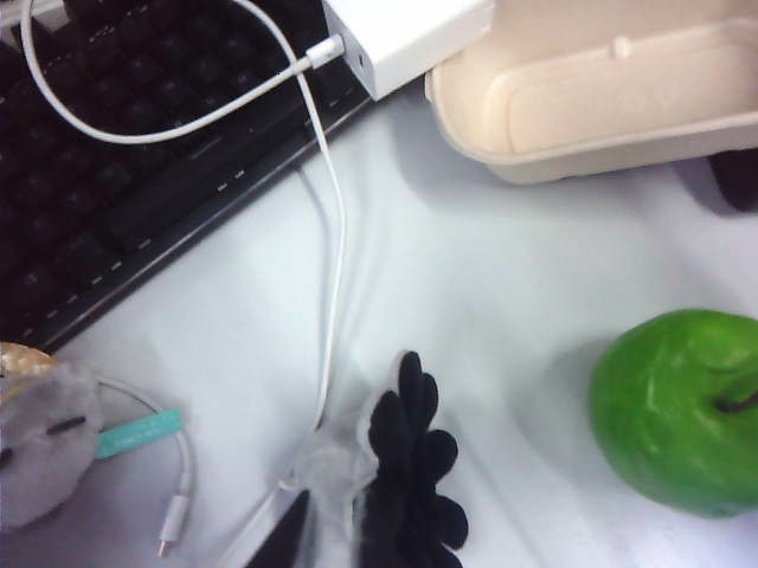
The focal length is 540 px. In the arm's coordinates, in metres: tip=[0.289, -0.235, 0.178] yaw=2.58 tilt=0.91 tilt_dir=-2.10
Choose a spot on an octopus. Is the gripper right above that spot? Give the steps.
Octopus: at (409, 485)
Going straight down, the gripper lands at: (375, 508)
Error right in the picture ≈ 0.014 m
Error up in the picture ≈ 0.008 m
Picture right, in the arm's axes = (cos(yaw), sin(yaw)) = (cos(2.58), sin(2.58)) = (-0.846, 0.533)
Picture up, in the arm's axes = (-sin(yaw), cos(yaw)) = (-0.533, -0.846)
Move = error right × picture right + error up × picture up = 0.014 × (-0.846, 0.533) + 0.008 × (-0.533, -0.846) = (-0.016, 0.001) m
Target = tip + move = (0.289, -0.235) + (-0.016, 0.001) = (0.273, -0.234) m
Distance to move = √((-0.016)² + 0.001²) = 0.016 m
Lined up (within 0.02 m)? 0.016 < 0.02, so yes
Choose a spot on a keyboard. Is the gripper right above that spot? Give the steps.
Keyboard: at (119, 189)
Going straight down, the gripper lands at: (375, 508)
Error right in the picture ≈ -0.118 m
Error up in the picture ≈ 0.130 m
Picture right, in the arm's axes = (cos(yaw), sin(yaw)) = (cos(2.58), sin(2.58)) = (-0.846, 0.533)
Picture up, in the arm's axes = (-sin(yaw), cos(yaw)) = (-0.533, -0.846)
Move = error right × picture right + error up × picture up = -0.118 × (-0.846, 0.533) + 0.130 × (-0.533, -0.846) = (0.031, -0.173) m
Target = tip + move = (0.289, -0.235) + (0.031, -0.173) = (0.320, -0.408) m
Distance to move = √(0.031² + (-0.173)²) = 0.176 m
Lined up (within 0.02 m)? 0.176 ≥ 0.02, so no
